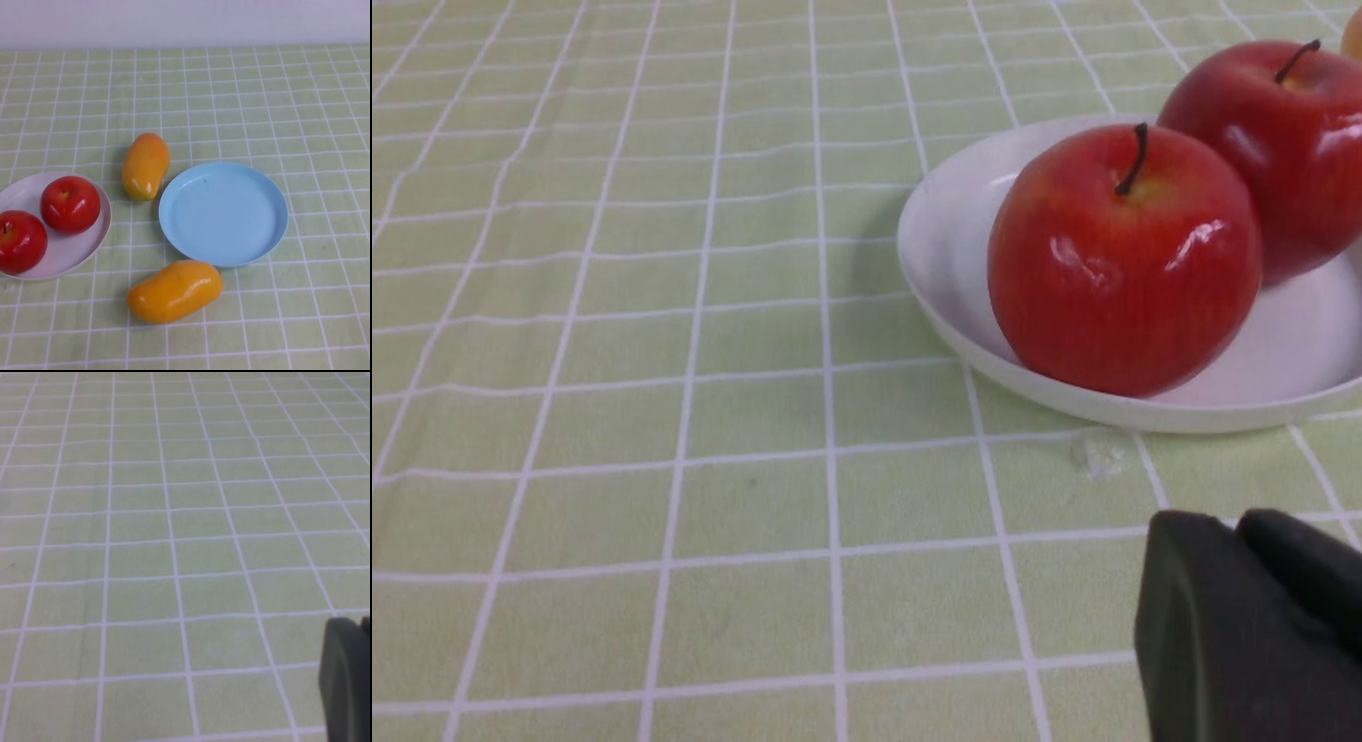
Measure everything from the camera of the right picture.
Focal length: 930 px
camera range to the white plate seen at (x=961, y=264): 0.367 meters
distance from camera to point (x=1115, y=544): 0.266 meters
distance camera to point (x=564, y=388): 0.331 meters
